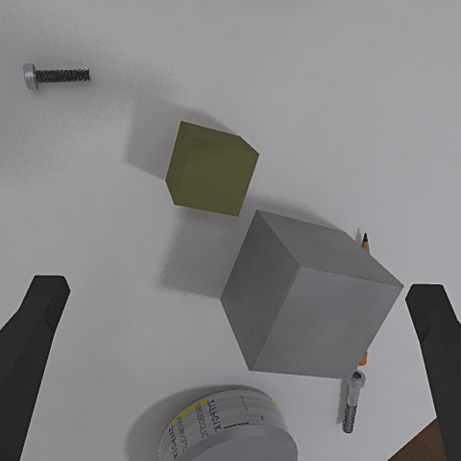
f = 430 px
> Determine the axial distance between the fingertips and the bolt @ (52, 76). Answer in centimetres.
7.5 cm
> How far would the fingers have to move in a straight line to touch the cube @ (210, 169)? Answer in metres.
0.062 m
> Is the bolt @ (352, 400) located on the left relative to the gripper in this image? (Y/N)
N
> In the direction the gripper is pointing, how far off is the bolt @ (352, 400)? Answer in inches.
2.2 in
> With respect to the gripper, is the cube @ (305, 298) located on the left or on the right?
right
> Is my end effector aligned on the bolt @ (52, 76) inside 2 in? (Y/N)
N
